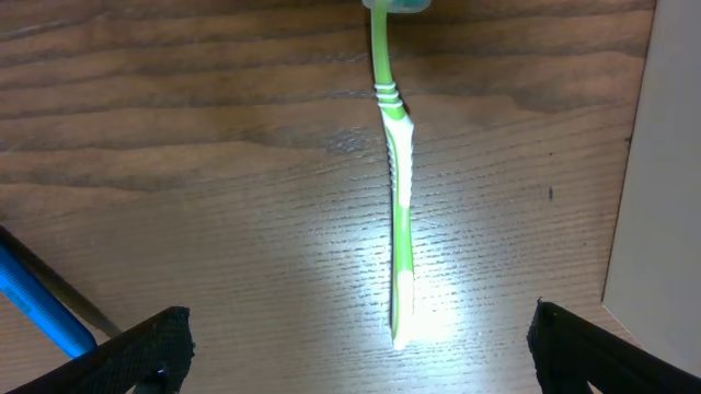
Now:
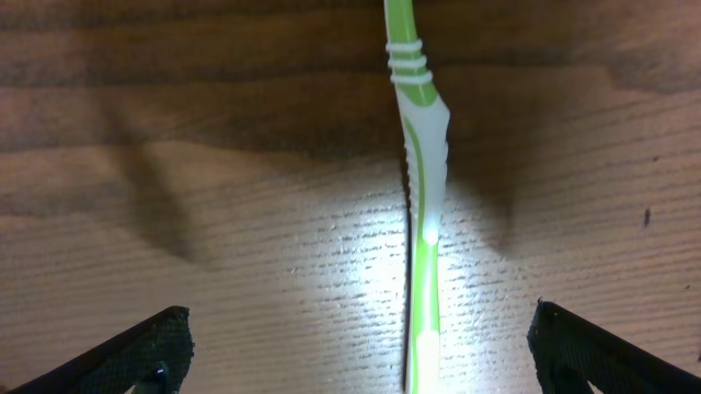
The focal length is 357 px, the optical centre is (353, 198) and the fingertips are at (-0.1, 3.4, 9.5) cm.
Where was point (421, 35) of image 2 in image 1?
[394, 79]
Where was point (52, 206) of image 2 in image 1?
[157, 184]
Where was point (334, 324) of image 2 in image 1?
[341, 270]
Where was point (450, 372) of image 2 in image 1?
[423, 309]
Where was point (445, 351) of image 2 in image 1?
[419, 293]
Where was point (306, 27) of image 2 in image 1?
[326, 72]
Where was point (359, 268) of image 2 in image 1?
[358, 229]
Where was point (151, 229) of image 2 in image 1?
[220, 200]
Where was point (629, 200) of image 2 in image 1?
[537, 182]
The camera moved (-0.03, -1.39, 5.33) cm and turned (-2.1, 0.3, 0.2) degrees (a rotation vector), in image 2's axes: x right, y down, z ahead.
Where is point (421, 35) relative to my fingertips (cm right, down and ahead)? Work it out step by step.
Match in image 1: (394, 79)
Lens distortion: small
With the camera's turn undone = (394, 79) rotated by (2.1, -0.3, -0.2) degrees = (392, 64)
Shift in x = 392 - 421 = -29 px
Pixels from centre = 392 - 353 = 39 px
Depth = (focal length * move right - pixels from centre * move ahead) / shift = (357 * (-0.03) - 39 * 5.33) / (-29) = (-10.71 - 207.87) / (-29) = -218.58 / (-29) = 7.5 cm
Right of the camera = (x - centre x) * depth / focal length = (421 - 353) * 7.5 / 357 = 1.4 cm
Down from the camera = (y - centre y) * depth / focal length = (35 - 198) * 7.5 / 357 = -3.4 cm
From the fingertips = (right, down, depth) - fingertips = (1.4, -3.4, 7.5) - (-0.1, 3.4, 9.5) = (1.5, -6.8, -2.0) cm
Between the fingers? no
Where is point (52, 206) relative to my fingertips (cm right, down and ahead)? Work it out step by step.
Match in image 1: (157, 184)
Lens distortion: small
With the camera's turn undone = (157, 184) rotated by (2.1, -0.3, -0.2) degrees = (154, 172)
Shift in x = 154 - 52 = 102 px
Pixels from centre = 154 - 353 = -199 px
Depth = (focal length * move right - pixels from centre * move ahead) / shift = (357 * (-0.03) - (-199) * 5.33) / 102 = (-10.71 - (-1060.67)) / 102 = 1049.96 / 102 = 10.3 cm
Right of the camera = (x - centre x) * depth / focal length = (52 - 353) * 10.3 / 357 = -8.7 cm
Down from the camera = (y - centre y) * depth / focal length = (206 - 198) * 10.3 / 357 = 0.2 cm
From the fingertips = (right, down, depth) - fingertips = (-8.7, 0.2, 10.3) - (-0.1, 3.4, 9.5) = (-8.6, -3.2, 0.8) cm
Between the fingers? no
